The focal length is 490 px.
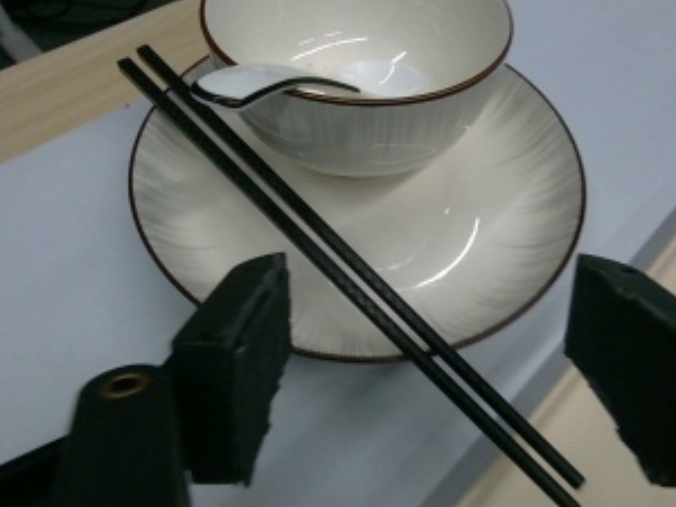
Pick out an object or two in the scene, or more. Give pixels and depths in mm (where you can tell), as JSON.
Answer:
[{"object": "white spoon", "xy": [260, 82], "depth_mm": 138}, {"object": "chopsticks", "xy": [361, 285]}]

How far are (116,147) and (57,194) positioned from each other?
1.34 inches

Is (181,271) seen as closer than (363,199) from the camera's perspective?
Yes

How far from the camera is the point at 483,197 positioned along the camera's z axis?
8.54 inches

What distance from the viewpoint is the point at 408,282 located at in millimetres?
197

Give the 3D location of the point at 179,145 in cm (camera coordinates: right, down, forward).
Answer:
(-6.7, -4.6, 21.8)

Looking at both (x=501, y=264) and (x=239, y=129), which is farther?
(x=239, y=129)

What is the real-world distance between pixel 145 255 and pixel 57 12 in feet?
4.298

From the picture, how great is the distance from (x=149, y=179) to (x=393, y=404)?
0.418 feet

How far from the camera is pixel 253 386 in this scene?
7.8cm

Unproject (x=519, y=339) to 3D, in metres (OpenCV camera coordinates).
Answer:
(0.073, 0.034, 0.190)

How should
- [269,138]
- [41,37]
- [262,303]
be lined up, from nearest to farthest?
[262,303] < [269,138] < [41,37]

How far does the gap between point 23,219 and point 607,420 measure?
0.250m

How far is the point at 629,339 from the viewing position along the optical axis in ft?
0.244

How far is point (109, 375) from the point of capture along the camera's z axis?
0.071m

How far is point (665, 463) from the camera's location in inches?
2.62

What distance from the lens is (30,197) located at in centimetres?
22.9

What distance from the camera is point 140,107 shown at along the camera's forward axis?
0.848ft
